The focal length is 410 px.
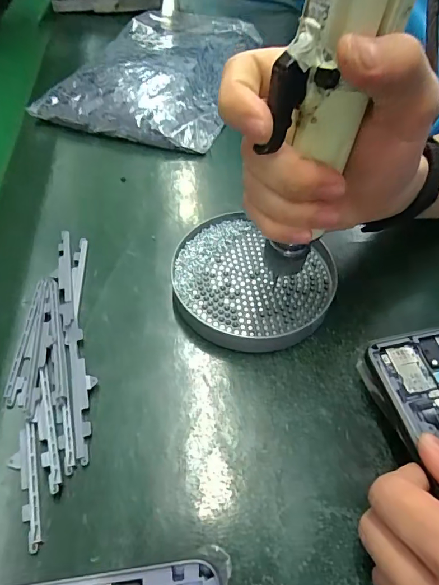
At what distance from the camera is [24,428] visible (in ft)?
0.758

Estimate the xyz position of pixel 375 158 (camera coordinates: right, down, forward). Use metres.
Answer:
(0.075, -0.064, 0.196)

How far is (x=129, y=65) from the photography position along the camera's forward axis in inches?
16.87

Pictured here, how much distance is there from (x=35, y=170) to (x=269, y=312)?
0.258 m

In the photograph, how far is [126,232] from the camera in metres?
0.333

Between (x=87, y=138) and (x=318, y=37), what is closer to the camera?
(x=318, y=37)

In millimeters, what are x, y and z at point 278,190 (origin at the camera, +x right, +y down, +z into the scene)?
(29, -50, 201)

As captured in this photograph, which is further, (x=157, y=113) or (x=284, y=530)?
(x=157, y=113)

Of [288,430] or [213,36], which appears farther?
[213,36]

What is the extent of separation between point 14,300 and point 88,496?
5.70 inches

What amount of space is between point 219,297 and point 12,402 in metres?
0.144

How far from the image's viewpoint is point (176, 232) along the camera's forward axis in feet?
1.099

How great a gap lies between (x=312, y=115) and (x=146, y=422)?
0.185 m

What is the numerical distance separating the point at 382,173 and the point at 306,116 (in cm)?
4.9

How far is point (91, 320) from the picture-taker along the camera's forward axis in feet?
0.931

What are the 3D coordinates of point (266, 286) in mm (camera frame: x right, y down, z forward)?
(34, -4, 291)

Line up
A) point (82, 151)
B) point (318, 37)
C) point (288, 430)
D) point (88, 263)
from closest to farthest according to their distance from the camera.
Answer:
point (318, 37)
point (288, 430)
point (88, 263)
point (82, 151)

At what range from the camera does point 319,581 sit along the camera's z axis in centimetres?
19.4

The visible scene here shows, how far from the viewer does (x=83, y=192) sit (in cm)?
35.9

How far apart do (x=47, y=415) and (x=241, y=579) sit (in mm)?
134

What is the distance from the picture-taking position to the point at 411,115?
0.175 metres

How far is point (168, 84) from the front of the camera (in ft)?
1.375

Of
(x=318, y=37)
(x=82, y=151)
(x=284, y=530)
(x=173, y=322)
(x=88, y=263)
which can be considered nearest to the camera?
(x=318, y=37)
